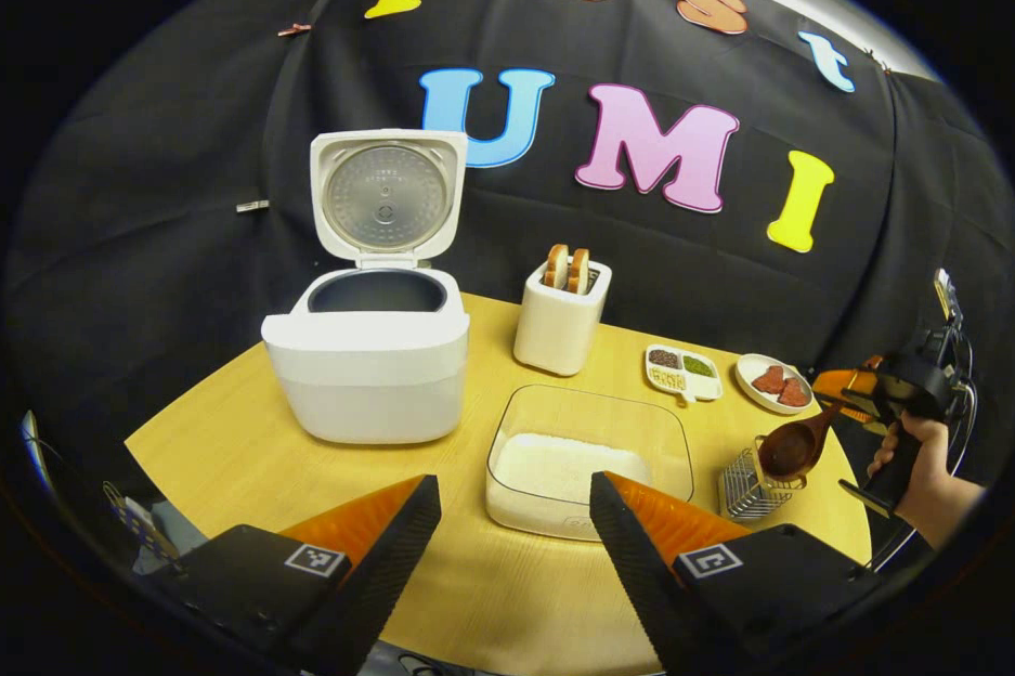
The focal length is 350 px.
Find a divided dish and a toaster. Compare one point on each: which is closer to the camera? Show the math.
Divided dish: at (684, 372), depth ≈ 59.7 cm
Toaster: at (561, 319), depth ≈ 51.6 cm
Comparison: 51.6 < 59.7
Closer to the camera: toaster
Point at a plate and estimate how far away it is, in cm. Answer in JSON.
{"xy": [776, 381], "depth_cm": 56.9}
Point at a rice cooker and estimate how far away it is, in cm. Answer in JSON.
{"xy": [368, 365], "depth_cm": 30.2}
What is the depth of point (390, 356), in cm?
30.3
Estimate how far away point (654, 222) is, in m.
0.685
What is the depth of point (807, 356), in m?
0.687
